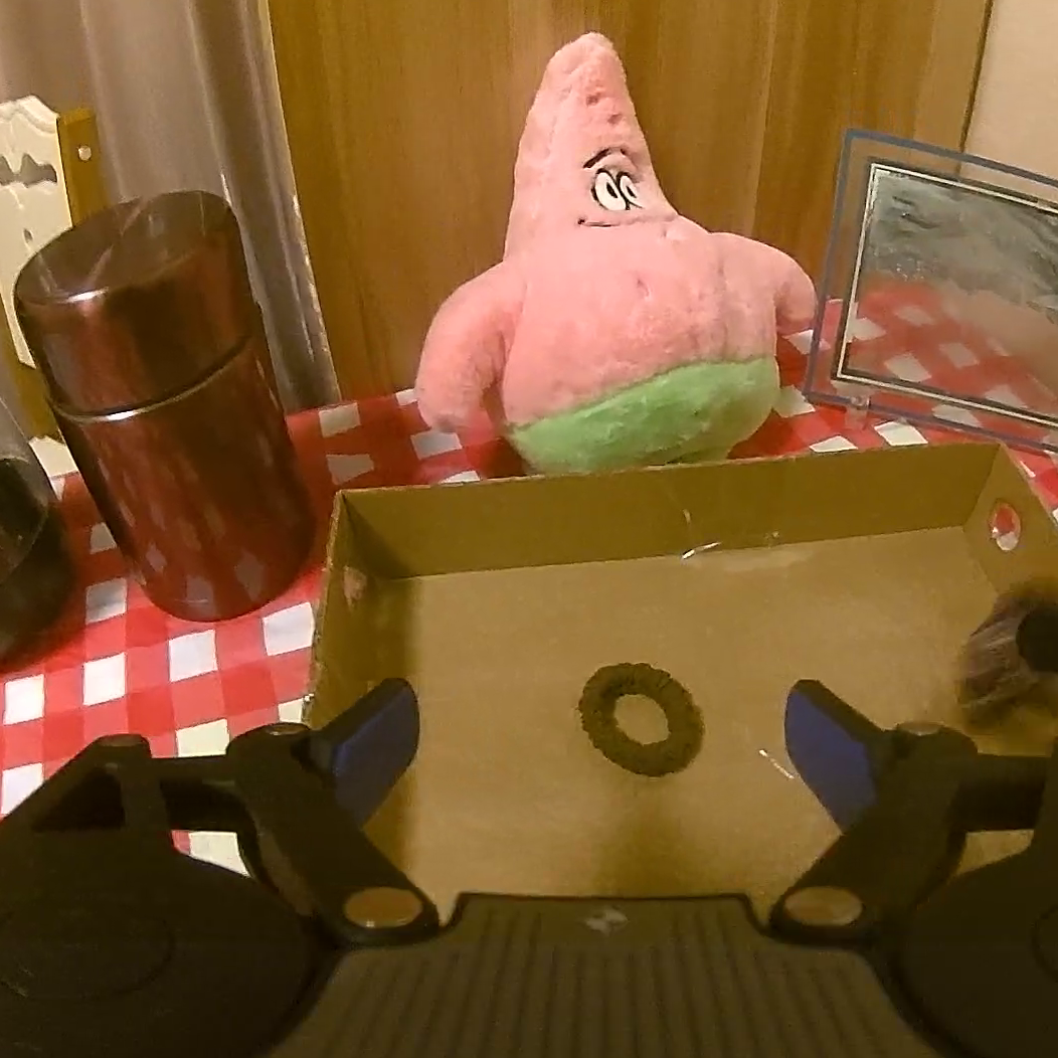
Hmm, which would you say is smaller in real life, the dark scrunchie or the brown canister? The dark scrunchie.
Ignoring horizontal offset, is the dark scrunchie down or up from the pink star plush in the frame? Down.
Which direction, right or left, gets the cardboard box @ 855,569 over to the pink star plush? Left.
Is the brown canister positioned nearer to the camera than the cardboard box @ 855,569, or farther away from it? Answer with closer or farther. Closer.
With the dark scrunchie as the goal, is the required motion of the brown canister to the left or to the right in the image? Right.
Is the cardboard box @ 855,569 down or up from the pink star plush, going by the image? Down.
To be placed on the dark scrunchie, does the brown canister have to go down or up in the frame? Down.
